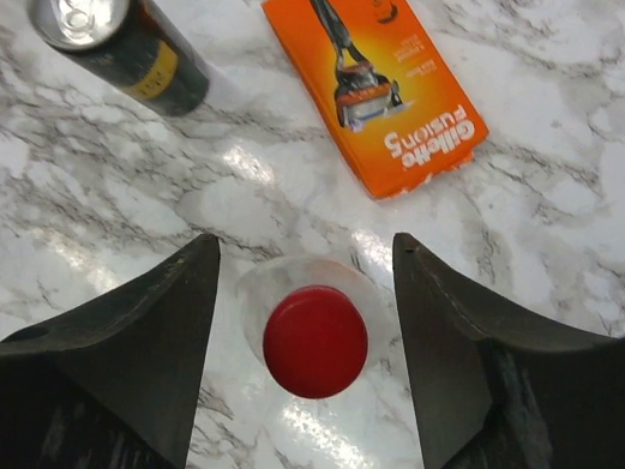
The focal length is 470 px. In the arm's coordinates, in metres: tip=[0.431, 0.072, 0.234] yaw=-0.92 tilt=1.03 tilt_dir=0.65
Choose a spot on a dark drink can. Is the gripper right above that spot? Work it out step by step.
Dark drink can: pixel (118, 30)
Spot straight below the gripper: (317, 252)
Offset right in the picture ≈ -0.096 m
Offset up in the picture ≈ 0.111 m
Picture right, in the arm's axes = (cos(yaw), sin(yaw)) = (cos(-0.92), sin(-0.92)) = (0.606, -0.796)
Picture up, in the arm's axes = (-sin(yaw), cos(yaw)) = (0.796, 0.606)
Move = offset right × picture right + offset up × picture up = -0.096 × (0.606, -0.796) + 0.111 × (0.796, 0.606) = (0.030, 0.144) m
Target = tip + move = (0.431, 0.072) + (0.030, 0.144) = (0.461, 0.216) m
Distance to move = √(0.030² + 0.144²) = 0.147 m
Lined up (within 0.02 m)? 0.147 ≥ 0.02, so no
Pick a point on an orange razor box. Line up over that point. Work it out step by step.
Orange razor box: pixel (374, 73)
Spot straight below the gripper: (317, 252)
Offset right in the picture ≈ 0.046 m
Offset up in the picture ≈ 0.133 m
Picture right, in the arm's axes = (cos(yaw), sin(yaw)) = (cos(-0.92), sin(-0.92)) = (0.606, -0.796)
Picture up, in the arm's axes = (-sin(yaw), cos(yaw)) = (0.796, 0.606)
Move = offset right × picture right + offset up × picture up = 0.046 × (0.606, -0.796) + 0.133 × (0.796, 0.606) = (0.134, 0.044) m
Target = tip + move = (0.431, 0.072) + (0.134, 0.044) = (0.565, 0.116) m
Distance to move = √(0.134² + 0.044²) = 0.141 m
Lined up before the move (within 0.02 m)? 0.141 ≥ 0.02, so no
